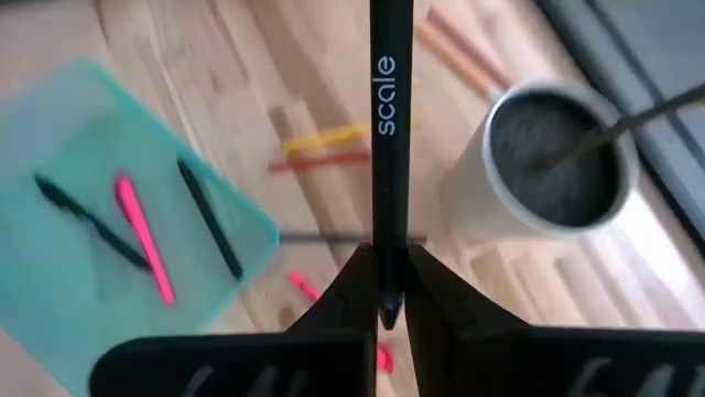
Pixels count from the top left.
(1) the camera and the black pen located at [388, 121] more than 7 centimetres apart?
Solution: Yep
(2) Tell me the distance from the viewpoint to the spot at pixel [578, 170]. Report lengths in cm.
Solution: 30.6 centimetres
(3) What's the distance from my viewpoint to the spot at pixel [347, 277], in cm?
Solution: 8.1 centimetres
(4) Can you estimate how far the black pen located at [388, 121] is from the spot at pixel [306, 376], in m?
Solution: 0.066 metres
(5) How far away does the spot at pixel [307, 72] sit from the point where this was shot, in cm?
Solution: 42.8 centimetres
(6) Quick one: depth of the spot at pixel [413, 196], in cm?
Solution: 40.2 centimetres
